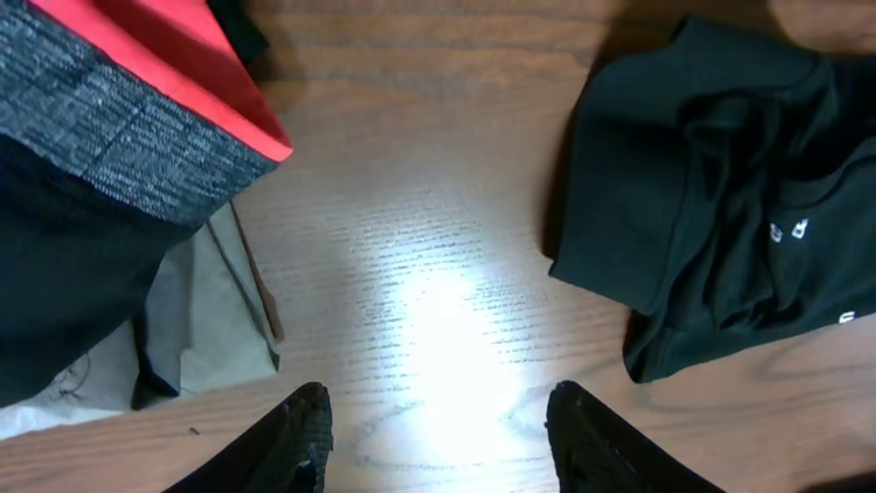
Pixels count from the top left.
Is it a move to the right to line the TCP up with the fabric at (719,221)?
Yes

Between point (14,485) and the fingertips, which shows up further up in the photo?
The fingertips

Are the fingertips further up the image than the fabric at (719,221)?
No

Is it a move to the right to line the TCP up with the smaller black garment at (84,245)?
No

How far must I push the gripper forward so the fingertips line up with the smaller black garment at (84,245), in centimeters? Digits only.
5.4

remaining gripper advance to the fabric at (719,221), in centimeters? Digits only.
14.6

